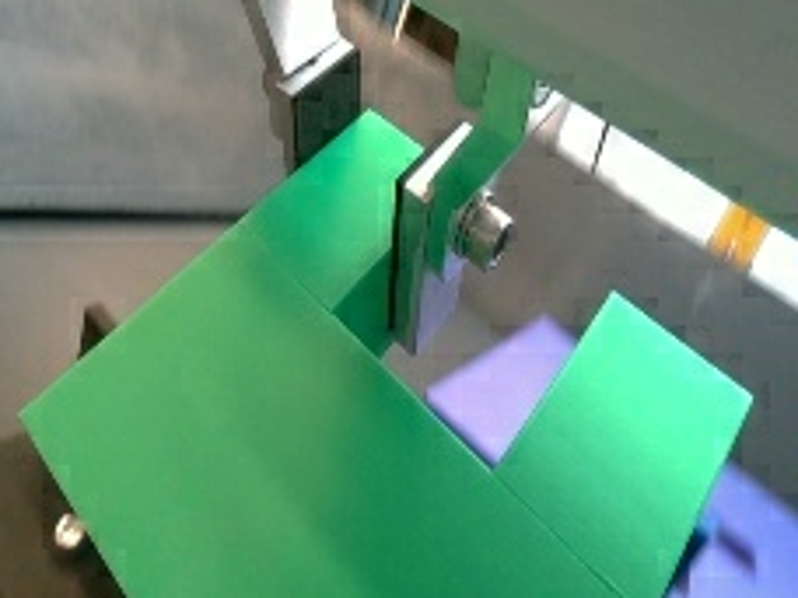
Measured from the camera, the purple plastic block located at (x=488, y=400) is 29.4cm away.
